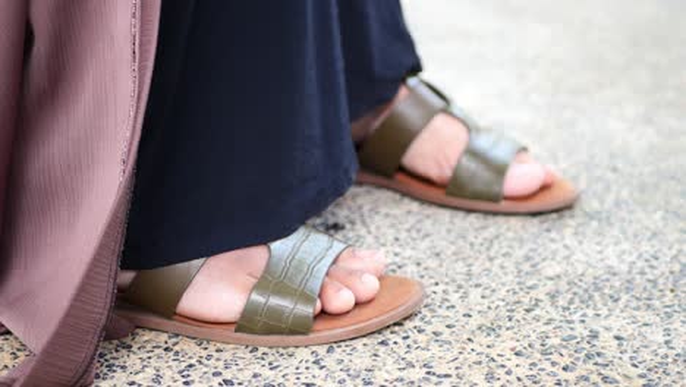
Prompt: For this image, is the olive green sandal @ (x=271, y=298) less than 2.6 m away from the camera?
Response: Yes.

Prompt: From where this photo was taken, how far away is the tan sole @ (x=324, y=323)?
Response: Roughly 1.045 m.

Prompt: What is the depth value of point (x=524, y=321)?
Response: Roughly 1.080 m.

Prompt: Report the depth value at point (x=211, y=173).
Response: Roughly 1.036 m.

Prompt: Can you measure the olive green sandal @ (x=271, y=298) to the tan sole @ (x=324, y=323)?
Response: Roughly 0.044 m.

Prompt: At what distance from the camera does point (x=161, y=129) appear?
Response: Roughly 1.030 m.

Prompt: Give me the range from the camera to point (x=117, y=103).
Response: Roughly 0.940 m.

